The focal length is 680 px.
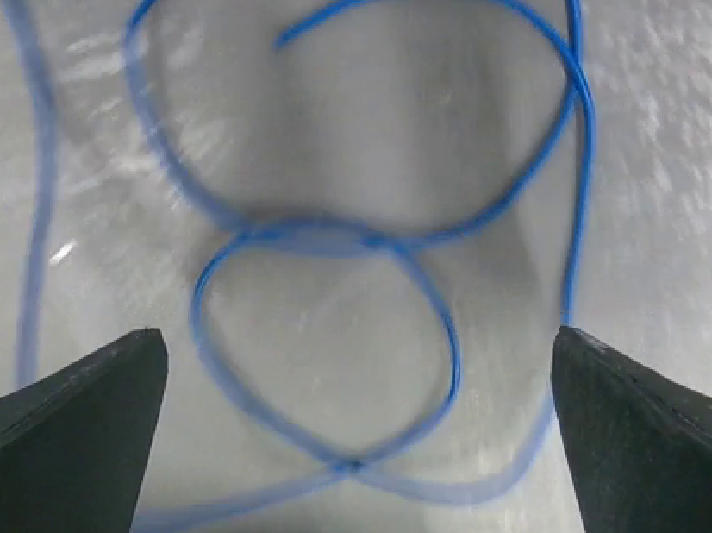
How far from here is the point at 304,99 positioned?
0.459 feet

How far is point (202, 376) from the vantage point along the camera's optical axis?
177 mm

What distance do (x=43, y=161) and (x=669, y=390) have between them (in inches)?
5.32

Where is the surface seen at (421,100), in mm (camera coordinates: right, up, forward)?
(13, 34, 138)

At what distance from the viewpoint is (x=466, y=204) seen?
14.8cm

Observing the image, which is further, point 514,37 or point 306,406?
point 306,406

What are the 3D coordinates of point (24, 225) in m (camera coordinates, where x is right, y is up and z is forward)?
(-0.079, 0.010, 0.159)

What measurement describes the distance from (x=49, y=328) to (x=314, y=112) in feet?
0.301

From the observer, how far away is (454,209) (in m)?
0.149

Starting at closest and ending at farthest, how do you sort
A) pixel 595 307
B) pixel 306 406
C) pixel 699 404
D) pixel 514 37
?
1. pixel 699 404
2. pixel 514 37
3. pixel 595 307
4. pixel 306 406

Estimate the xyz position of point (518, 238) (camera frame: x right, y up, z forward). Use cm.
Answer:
(3.6, 0.6, 15.2)

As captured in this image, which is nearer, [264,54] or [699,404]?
[699,404]

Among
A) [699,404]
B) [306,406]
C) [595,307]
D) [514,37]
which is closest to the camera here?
[699,404]

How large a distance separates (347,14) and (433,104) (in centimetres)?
2.5

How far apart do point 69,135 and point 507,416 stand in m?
0.127

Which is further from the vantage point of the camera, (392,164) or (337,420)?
(337,420)

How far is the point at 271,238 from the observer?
156mm

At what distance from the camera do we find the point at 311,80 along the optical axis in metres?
0.138

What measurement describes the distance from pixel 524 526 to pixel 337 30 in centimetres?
14.7

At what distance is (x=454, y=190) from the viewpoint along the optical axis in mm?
147

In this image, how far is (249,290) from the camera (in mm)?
163

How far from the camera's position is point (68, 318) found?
6.74 inches

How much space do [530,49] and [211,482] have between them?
5.72 inches
